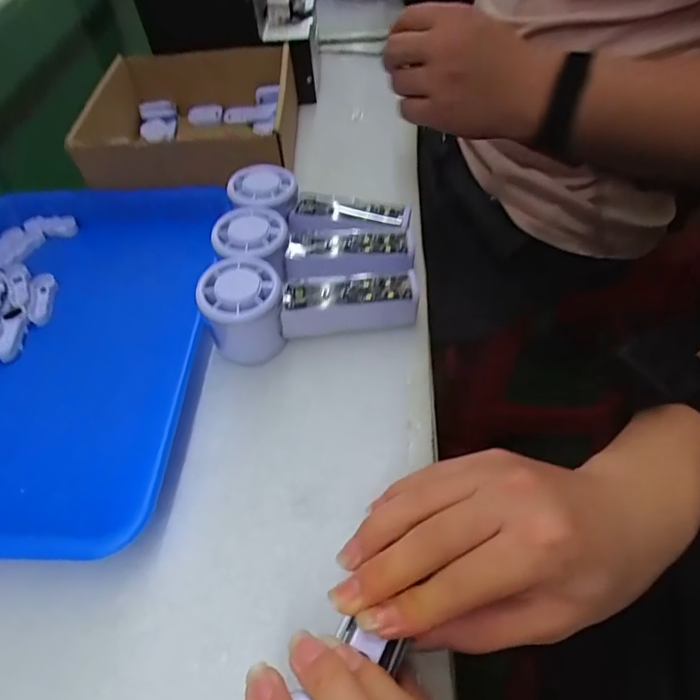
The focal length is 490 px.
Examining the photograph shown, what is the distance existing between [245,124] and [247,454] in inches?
17.25

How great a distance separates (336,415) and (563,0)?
445 millimetres

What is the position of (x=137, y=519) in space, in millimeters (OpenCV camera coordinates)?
(-121, 96, 276)

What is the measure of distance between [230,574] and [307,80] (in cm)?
56.0

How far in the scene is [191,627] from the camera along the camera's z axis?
25.9 cm

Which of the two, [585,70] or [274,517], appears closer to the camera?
[274,517]

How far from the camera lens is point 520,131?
1.324 ft

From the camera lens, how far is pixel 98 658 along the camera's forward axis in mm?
256

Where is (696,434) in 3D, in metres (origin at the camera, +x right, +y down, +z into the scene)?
(0.206, 0.050, 0.289)

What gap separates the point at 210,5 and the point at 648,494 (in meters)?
0.65

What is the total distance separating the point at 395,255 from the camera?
0.38 meters

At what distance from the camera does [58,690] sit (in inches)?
9.85

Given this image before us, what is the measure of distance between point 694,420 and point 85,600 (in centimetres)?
37.2

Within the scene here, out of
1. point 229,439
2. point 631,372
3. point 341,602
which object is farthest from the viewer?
point 631,372

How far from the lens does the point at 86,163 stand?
1.482 feet

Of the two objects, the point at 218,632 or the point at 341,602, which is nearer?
the point at 341,602

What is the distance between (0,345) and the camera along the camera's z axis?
14.78 inches

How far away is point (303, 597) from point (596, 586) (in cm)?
14.6

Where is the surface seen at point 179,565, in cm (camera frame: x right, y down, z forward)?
(-9.8, 12.4, 28.0)

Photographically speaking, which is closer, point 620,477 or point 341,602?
point 341,602

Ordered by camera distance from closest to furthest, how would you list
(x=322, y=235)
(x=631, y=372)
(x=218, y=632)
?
(x=218, y=632) → (x=322, y=235) → (x=631, y=372)

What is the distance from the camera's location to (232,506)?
30.1cm

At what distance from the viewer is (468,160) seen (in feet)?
1.93
